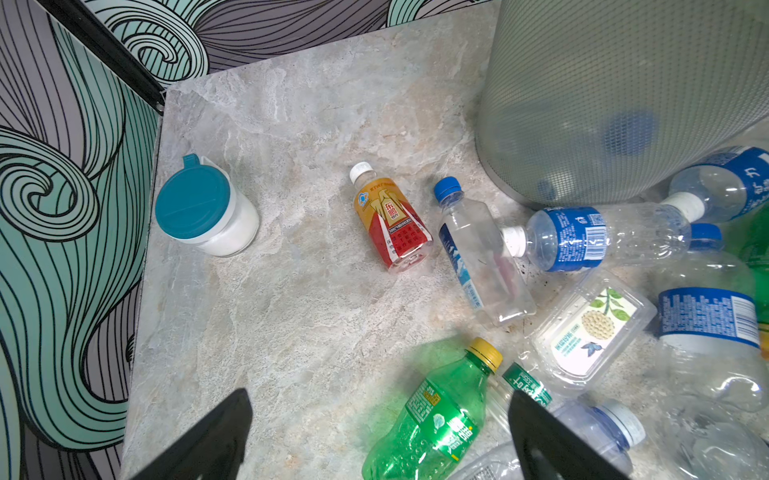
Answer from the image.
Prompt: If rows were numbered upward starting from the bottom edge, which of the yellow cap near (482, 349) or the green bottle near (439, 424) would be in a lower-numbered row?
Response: the green bottle

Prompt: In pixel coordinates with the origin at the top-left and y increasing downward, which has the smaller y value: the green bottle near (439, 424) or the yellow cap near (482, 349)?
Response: the yellow cap

